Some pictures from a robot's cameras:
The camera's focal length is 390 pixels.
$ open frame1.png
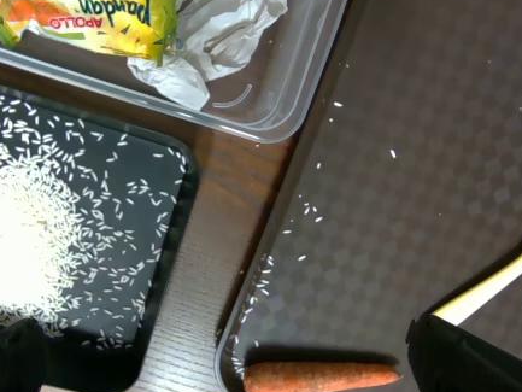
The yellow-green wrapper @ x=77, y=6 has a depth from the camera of 0.210 metres.
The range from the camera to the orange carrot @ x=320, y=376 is 0.321 metres.
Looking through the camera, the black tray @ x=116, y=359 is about 0.295 metres away.
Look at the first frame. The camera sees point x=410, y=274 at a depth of 0.329 metres.
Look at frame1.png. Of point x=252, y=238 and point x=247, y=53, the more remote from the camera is point x=252, y=238.
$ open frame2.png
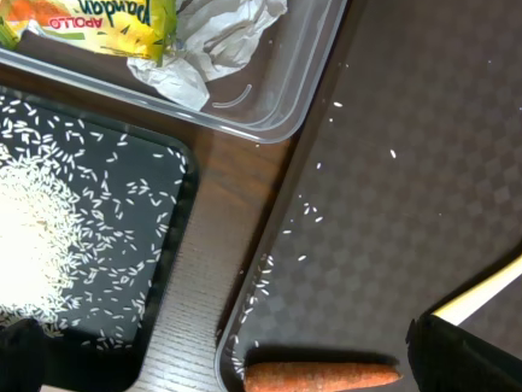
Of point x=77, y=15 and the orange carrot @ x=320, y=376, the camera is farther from the orange carrot @ x=320, y=376.
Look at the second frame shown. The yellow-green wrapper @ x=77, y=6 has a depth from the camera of 0.210 metres.
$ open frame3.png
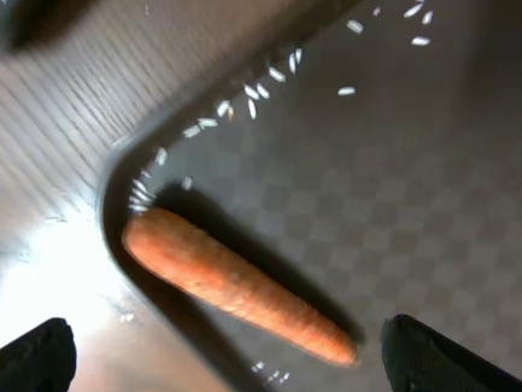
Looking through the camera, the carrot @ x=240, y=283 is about 0.176 metres away.
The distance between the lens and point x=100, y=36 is 0.158 metres.
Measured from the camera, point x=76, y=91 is 0.165 metres away.
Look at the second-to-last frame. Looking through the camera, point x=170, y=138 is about 0.277 metres away.
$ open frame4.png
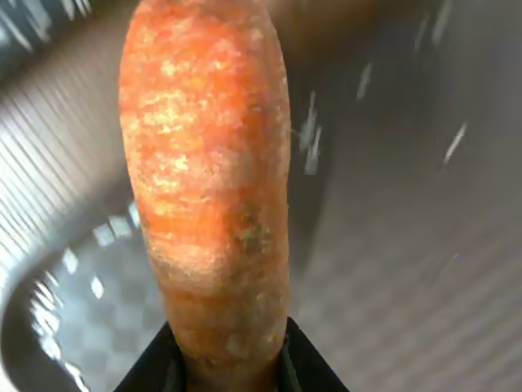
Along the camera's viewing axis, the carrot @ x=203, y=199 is 0.062 metres out.
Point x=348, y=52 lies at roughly 0.179 metres from the camera.
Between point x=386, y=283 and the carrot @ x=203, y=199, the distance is 0.173 metres.
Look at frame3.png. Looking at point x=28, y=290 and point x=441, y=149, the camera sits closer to point x=441, y=149.
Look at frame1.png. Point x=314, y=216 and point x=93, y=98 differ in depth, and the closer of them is point x=93, y=98.
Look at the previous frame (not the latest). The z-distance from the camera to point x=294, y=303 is 0.188 metres.
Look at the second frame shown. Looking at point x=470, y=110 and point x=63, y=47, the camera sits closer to point x=63, y=47.
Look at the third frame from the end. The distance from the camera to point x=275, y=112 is 0.286 metres.
